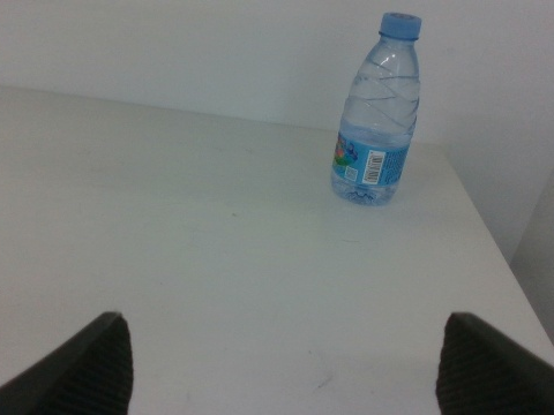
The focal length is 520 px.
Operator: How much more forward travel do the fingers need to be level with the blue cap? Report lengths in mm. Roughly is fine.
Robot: 345
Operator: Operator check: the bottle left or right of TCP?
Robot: right
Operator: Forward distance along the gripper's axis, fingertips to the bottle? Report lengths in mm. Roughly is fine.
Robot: 346
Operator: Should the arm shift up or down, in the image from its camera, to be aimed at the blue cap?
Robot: up
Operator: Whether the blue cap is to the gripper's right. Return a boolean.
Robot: true
